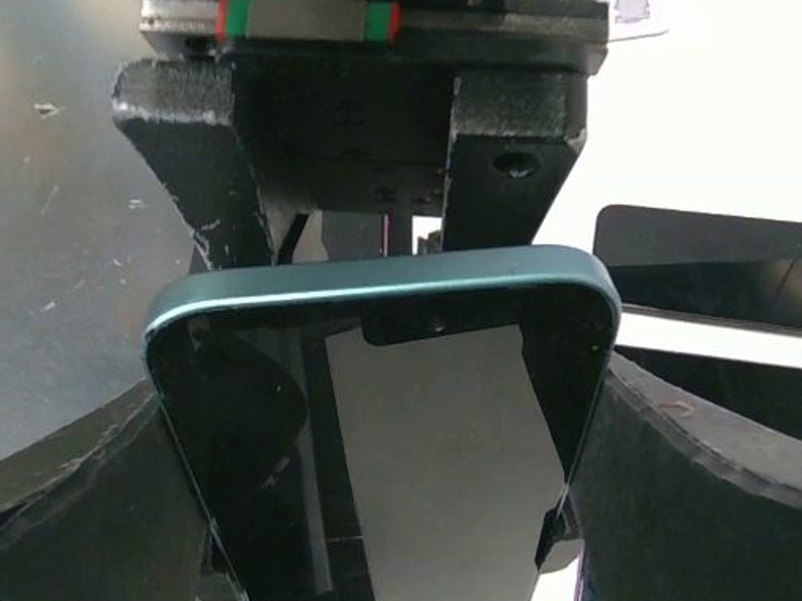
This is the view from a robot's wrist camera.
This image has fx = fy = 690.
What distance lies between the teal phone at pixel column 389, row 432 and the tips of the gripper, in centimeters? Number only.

3.7

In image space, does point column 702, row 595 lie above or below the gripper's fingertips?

below

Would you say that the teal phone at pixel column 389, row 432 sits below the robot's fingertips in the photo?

yes

